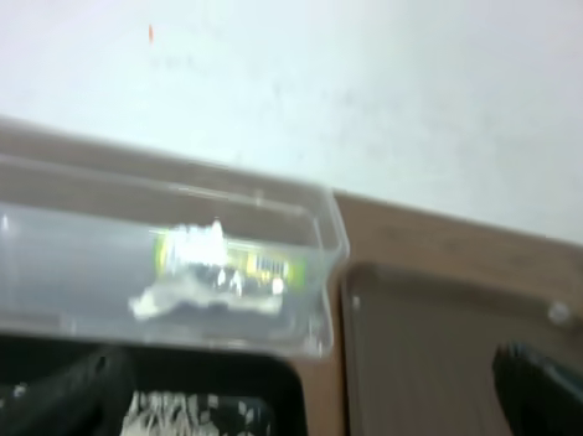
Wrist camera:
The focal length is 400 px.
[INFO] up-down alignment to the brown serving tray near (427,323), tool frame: Down 201 mm.
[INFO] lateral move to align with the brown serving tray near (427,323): Right 119 mm.
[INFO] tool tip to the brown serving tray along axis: 254 mm.
